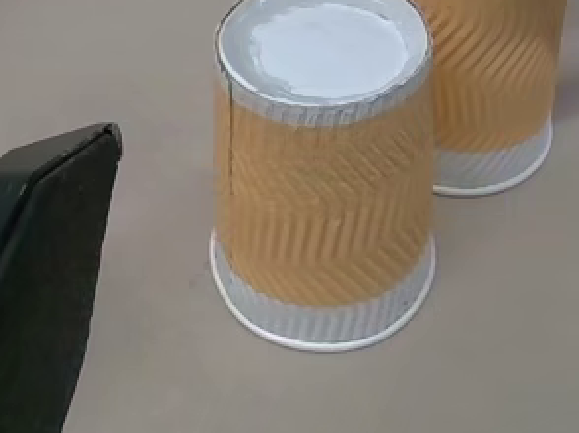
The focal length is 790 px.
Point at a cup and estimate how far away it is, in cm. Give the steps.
Location: (321, 243)
Endpoints: (215, 164), (432, 164)
Size in pixels = 432 - 215 = 217 px
Actual size ≈ 5.6 cm
Distance from the camera = focal length · actual size / size in pixels = 790 · 5.6 / 217 = 20.4 cm
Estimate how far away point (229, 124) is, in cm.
19.0
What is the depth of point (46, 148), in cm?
8.7
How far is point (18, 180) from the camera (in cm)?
7.6
